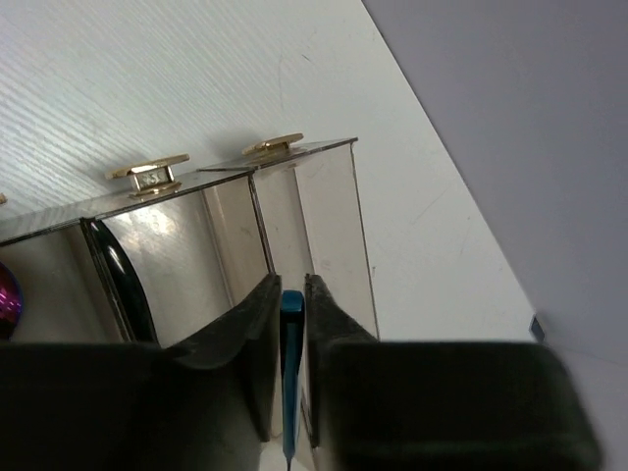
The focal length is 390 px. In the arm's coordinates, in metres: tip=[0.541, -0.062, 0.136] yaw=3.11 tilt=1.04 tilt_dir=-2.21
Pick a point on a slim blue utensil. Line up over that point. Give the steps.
Slim blue utensil: at (291, 363)
Where the gripper would land: (163, 253)
Error right in the picture ~ -0.010 m (measured in the arm's xy plane; from this camera angle, the point appears right of the landing spot)
Error up in the picture ~ -0.027 m
Picture right, in the arm's axes = (cos(yaw), sin(yaw)) = (cos(3.11), sin(3.11)) = (-1.000, 0.032)
Picture up, in the arm's axes = (-sin(yaw), cos(yaw)) = (-0.032, -1.000)
Move = error right * picture right + error up * picture up = -0.010 * (-1.000, 0.032) + (-0.027) * (-0.032, -1.000) = (0.011, 0.027) m
Target = tip + move = (0.541, -0.062) + (0.011, 0.027) = (0.552, -0.035) m
Distance to move = sqrt(0.011**2 + 0.027**2) = 0.029 m
Lined up already (within 0.02 m)? 0.029 >= 0.02, so no
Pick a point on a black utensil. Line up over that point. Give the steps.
Black utensil: at (118, 285)
Where the gripper would land: (163, 253)
Error right in the picture ~ -0.031 m
Error up in the picture ~ -0.014 m
Picture right, in the arm's axes = (cos(yaw), sin(yaw)) = (cos(3.11), sin(3.11)) = (-1.000, 0.032)
Picture up, in the arm's axes = (-sin(yaw), cos(yaw)) = (-0.032, -1.000)
Move = error right * picture right + error up * picture up = -0.031 * (-1.000, 0.032) + (-0.014) * (-0.032, -1.000) = (0.031, 0.013) m
Target = tip + move = (0.541, -0.062) + (0.031, 0.013) = (0.572, -0.049) m
Distance to move = sqrt(0.031**2 + 0.013**2) = 0.034 m
Lined up already (within 0.02 m)? 0.034 >= 0.02, so no
